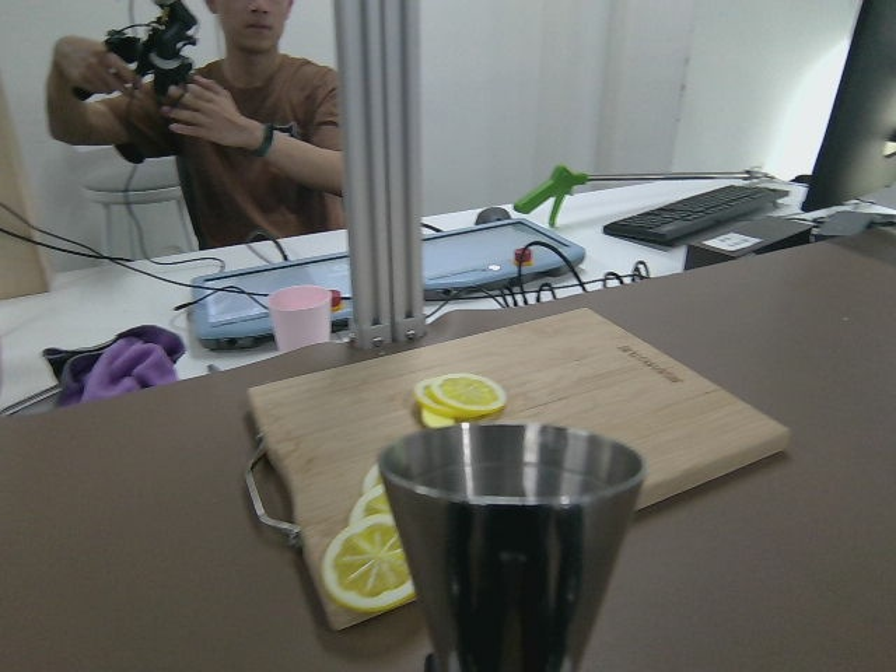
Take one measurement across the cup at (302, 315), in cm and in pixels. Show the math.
True size ~ 6.9 cm
Edge pixels: (272, 321), (331, 310)
Size in the image = sqrt((331 - 272)**2 + (321 - 310)**2) = 60 px
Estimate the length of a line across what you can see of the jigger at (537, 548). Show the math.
True size ~ 4.3 cm
Edge pixels: (405, 548), (618, 548)
Size in the image = 618 - 405 = 213 px
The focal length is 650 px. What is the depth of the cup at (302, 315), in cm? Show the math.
Distance from the camera = focal length * true size / size in the image = 650 * 6.9 / 60 = 74.8 cm
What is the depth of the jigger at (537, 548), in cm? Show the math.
Distance from the camera = focal length * true size / size in the image = 650 * 4.3 / 213 = 13.1 cm
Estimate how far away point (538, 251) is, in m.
1.052
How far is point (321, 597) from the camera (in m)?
0.348
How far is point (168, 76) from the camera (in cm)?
107.8
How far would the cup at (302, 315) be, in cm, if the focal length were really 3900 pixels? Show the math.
Distance from the camera = focal length * true size / size in the image = 3900 * 6.9 / 60 = 448.5 cm
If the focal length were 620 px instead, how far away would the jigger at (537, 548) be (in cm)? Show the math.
Distance from the camera = focal length * true size / size in the image = 620 * 4.3 / 213 = 12.5 cm
